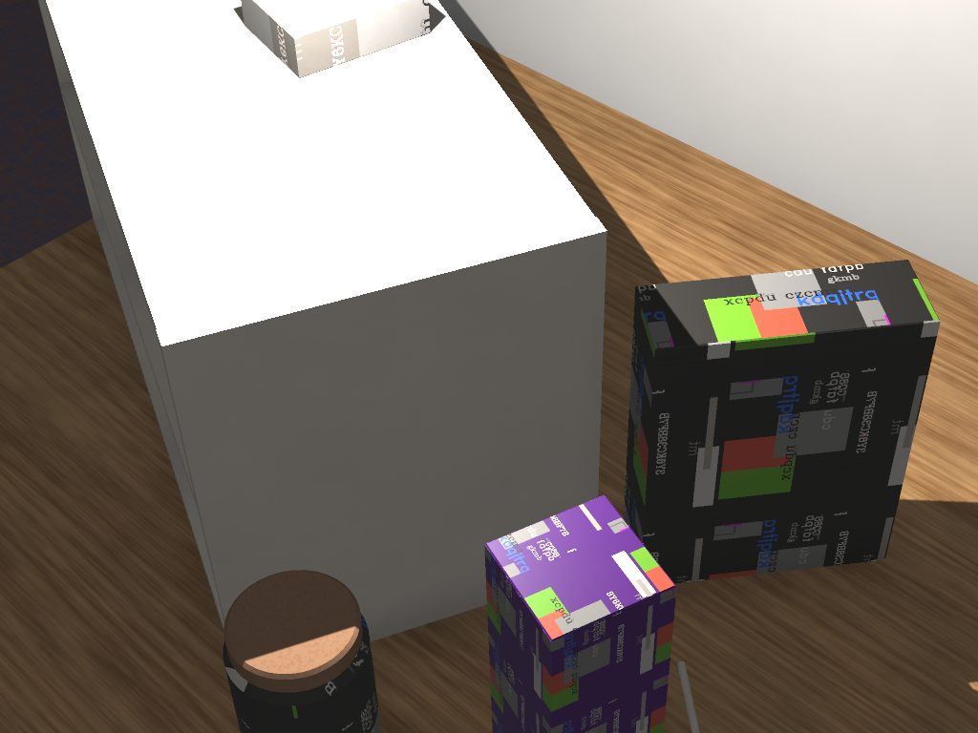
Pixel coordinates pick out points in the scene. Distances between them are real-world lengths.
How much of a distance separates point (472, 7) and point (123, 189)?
69.0 cm

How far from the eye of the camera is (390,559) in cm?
91.0

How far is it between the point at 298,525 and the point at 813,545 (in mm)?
335

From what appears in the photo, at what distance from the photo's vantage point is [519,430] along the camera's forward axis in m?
0.878

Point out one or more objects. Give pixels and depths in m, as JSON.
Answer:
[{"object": "jar", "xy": [300, 658], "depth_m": 0.766}]

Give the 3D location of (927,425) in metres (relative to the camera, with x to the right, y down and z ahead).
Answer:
(0.312, 0.042, 1.081)

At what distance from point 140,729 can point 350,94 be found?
0.400 metres

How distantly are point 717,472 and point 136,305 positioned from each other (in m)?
0.383

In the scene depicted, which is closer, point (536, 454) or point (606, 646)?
point (606, 646)

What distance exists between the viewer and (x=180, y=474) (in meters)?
1.046

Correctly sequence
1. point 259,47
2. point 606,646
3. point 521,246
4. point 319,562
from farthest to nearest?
point 259,47 > point 319,562 > point 521,246 > point 606,646

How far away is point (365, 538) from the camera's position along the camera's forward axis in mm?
889

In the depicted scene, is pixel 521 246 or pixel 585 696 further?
pixel 521 246

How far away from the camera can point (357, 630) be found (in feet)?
2.558

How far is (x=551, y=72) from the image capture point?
1425mm

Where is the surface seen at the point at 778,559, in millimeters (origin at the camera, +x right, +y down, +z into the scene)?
(186, 124, 977)

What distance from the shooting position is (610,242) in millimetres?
1244

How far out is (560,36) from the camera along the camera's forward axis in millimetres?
1391
